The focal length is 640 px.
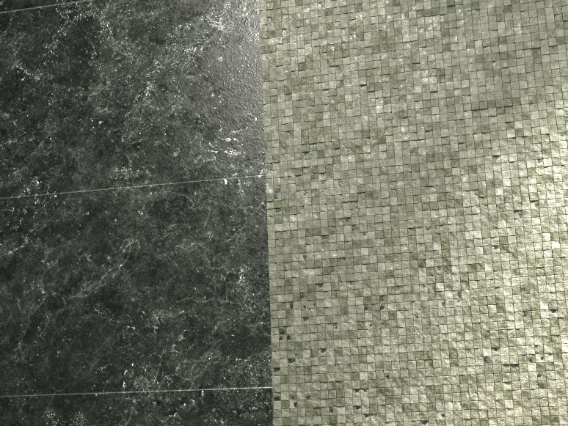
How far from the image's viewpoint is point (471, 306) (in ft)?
4.91

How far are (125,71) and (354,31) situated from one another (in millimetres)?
663

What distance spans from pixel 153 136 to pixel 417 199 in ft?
2.49

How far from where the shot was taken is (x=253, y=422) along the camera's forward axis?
1.64 meters

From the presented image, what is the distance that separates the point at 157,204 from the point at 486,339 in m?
0.95

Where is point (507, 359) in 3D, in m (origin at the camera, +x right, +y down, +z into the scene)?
(0.52, 0.35, 1.45)

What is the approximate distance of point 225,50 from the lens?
1831mm

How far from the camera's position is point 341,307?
161 centimetres

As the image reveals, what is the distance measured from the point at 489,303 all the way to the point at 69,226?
117 centimetres

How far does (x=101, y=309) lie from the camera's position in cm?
183

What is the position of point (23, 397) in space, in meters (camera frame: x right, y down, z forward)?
(-0.69, 0.50, 1.87)

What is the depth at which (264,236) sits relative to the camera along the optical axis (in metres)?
1.71

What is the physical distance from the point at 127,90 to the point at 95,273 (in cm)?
52

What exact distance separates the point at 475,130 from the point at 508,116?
9 centimetres

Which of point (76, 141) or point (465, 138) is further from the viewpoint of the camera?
point (76, 141)

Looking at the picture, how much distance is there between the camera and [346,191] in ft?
5.41

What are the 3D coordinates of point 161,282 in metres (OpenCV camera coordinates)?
(-0.32, 0.19, 1.79)

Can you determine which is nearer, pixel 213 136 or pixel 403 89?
pixel 403 89

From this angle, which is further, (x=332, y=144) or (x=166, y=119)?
(x=166, y=119)

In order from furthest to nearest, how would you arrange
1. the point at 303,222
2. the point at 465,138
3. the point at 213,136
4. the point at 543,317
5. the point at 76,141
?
the point at 76,141, the point at 213,136, the point at 303,222, the point at 465,138, the point at 543,317

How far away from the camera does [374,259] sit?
1596 mm

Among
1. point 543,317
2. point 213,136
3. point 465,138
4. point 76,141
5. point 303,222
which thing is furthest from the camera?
point 76,141

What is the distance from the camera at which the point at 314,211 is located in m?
1.67
